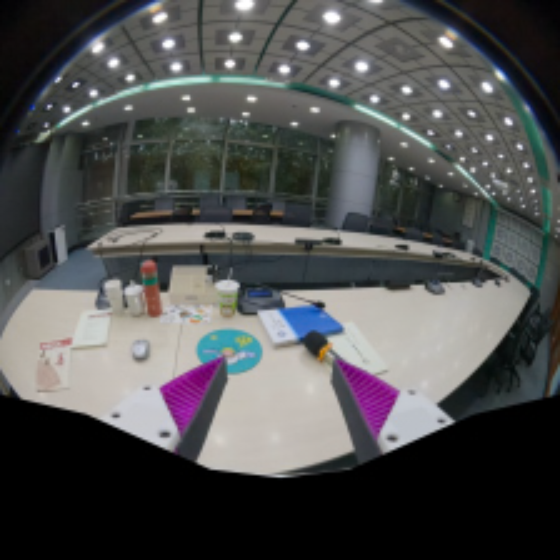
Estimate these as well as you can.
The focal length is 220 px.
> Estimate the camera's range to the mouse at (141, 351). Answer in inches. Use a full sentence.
The z-distance from the camera to the mouse at (141, 351) is 22.4in.
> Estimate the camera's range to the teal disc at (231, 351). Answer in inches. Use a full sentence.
The z-distance from the camera to the teal disc at (231, 351) is 27.2in.
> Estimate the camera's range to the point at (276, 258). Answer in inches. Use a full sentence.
The z-distance from the camera to the point at (276, 258) is 85.6in.
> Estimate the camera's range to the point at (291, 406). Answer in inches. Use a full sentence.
The z-distance from the camera to the point at (291, 406) is 20.4in.
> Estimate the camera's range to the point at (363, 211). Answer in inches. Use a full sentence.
The z-distance from the camera to the point at (363, 211) is 160.8in.
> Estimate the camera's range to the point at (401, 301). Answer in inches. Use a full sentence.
The z-distance from the camera to the point at (401, 301) is 46.6in.
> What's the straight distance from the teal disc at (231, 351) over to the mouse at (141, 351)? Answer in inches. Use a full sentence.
distance from the teal disc at (231, 351) to the mouse at (141, 351) is roughly 12.1in
